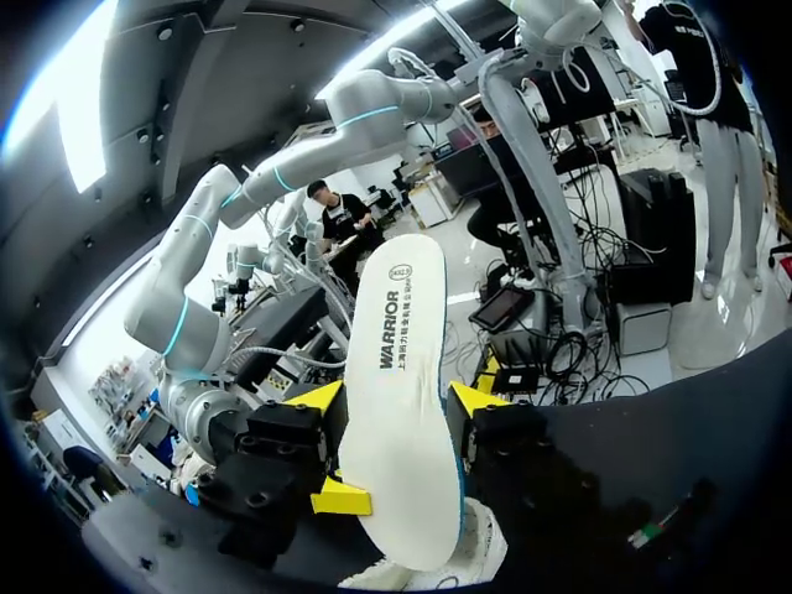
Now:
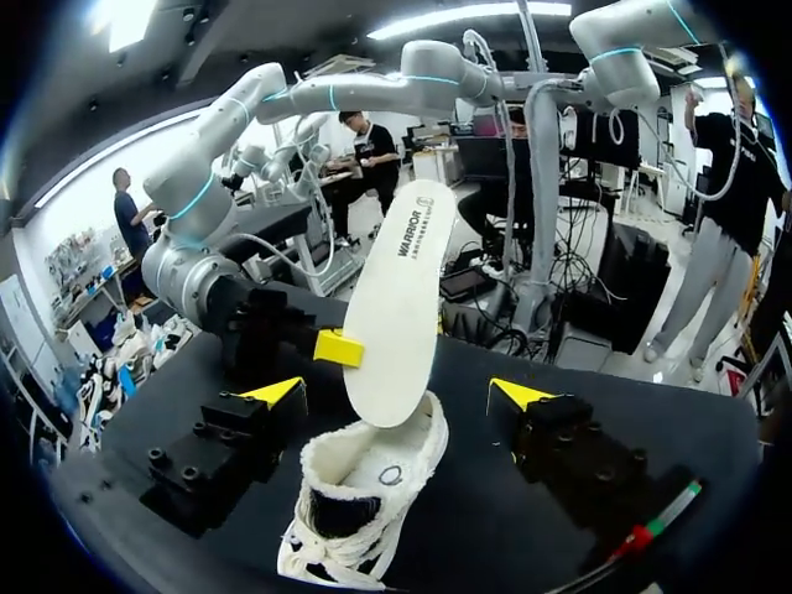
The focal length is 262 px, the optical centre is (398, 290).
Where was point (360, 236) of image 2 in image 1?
hidden
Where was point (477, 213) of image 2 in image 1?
[487, 229]
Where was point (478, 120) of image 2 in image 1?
[451, 136]
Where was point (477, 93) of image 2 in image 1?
[426, 109]
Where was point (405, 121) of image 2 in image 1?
[388, 166]
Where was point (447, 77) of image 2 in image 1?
[382, 105]
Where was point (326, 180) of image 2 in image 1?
[333, 252]
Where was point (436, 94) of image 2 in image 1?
[380, 130]
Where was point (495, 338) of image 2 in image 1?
[553, 350]
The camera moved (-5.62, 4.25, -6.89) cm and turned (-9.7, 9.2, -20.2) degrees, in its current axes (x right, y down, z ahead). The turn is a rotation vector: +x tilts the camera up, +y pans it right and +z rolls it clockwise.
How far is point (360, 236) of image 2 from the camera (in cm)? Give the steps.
In image 1: hidden, so can't triangulate
Estimated depth ≈ 276.5 cm
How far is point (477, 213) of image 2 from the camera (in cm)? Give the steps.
In image 1: (487, 229)
Lens distortion: small
With the camera's turn undone = (487, 229) rotated by (9.7, -9.2, 20.2) degrees = (469, 213)
Disparity in x = 469 - 477 = -8 px, too small to triangulate
Estimated depth ≈ 167.7 cm
